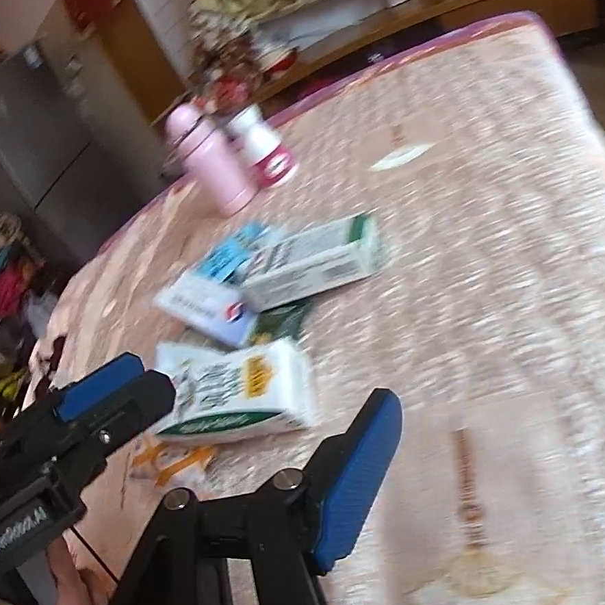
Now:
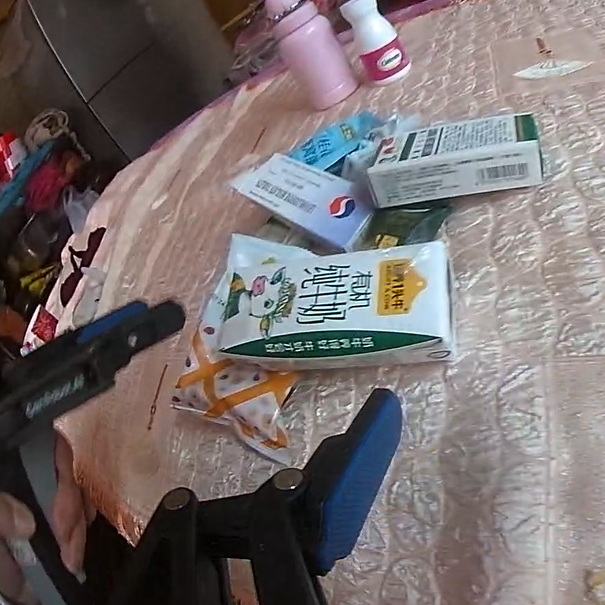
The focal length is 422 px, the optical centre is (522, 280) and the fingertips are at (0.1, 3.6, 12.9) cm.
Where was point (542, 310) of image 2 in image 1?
[369, 380]
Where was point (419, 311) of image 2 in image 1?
[272, 393]
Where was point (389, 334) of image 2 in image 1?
[254, 412]
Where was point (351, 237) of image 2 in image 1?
[243, 337]
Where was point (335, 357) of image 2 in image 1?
[227, 432]
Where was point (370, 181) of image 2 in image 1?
[248, 290]
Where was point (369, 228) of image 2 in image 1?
[255, 327]
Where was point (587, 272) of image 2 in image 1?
[402, 345]
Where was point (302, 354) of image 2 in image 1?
[205, 432]
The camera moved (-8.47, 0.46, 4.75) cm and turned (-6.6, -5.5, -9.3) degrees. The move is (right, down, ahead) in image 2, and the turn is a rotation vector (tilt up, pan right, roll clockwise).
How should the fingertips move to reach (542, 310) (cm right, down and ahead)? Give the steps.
In image 1: (369, 380)
Lens distortion: too large to triangulate
Depth ≈ 20.2 cm
Right of the camera = (x - centre x) · depth / focal length = (542 - 522) · 20.2 / 422 = 1.0 cm
Down from the camera = (y - centre y) · depth / focal length = (310 - 280) · 20.2 / 422 = 1.4 cm
From the fingertips = (right, down, depth) - fingertips = (1.0, 1.4, 20.2) - (0.1, 3.6, 12.9) = (0.9, -2.2, 7.3) cm
Between the fingers? no
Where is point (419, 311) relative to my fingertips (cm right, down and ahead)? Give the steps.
In image 1: (272, 393)
Lens distortion: too large to triangulate
Depth ≈ 17.3 cm
Right of the camera = (x - centre x) · depth / focal length = (419 - 522) · 17.3 / 422 = -4.2 cm
Down from the camera = (y - centre y) · depth / focal length = (311 - 280) · 17.3 / 422 = 1.3 cm
From the fingertips = (right, down, depth) - fingertips = (-4.2, 1.3, 17.3) - (0.1, 3.6, 12.9) = (-4.3, -2.3, 4.4) cm
Between the fingers? no
